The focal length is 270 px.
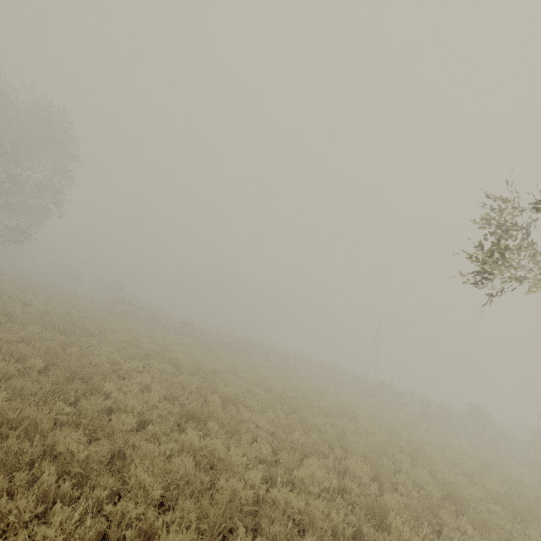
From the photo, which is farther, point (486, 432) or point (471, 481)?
point (486, 432)

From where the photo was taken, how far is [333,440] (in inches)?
357

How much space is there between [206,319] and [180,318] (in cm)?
2593

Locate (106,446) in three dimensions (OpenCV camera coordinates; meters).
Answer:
(-2.91, 3.14, 4.82)

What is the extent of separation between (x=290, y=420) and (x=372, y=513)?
13.0 ft

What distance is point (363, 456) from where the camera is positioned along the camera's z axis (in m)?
8.10

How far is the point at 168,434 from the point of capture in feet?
21.4

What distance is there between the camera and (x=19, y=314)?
12273mm

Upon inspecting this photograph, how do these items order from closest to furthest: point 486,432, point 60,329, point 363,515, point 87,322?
point 363,515 < point 60,329 < point 87,322 < point 486,432

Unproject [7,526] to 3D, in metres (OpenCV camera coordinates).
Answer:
(-3.14, 3.05, 3.22)

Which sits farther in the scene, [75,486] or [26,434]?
[26,434]

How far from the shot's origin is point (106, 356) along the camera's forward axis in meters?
10.6

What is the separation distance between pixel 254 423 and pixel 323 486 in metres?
2.97

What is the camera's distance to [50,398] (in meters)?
5.67

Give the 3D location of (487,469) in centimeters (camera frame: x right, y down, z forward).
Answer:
(925, 849, 1154)

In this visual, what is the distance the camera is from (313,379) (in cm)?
2400

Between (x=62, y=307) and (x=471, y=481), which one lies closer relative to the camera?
(x=471, y=481)

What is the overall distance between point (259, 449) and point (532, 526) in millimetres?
7594

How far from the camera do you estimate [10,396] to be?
18.0 feet

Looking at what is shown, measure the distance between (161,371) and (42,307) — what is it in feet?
33.4

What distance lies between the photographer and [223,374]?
554 inches

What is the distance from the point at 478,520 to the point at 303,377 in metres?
17.0

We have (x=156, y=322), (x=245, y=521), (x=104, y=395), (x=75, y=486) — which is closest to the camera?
(x=75, y=486)
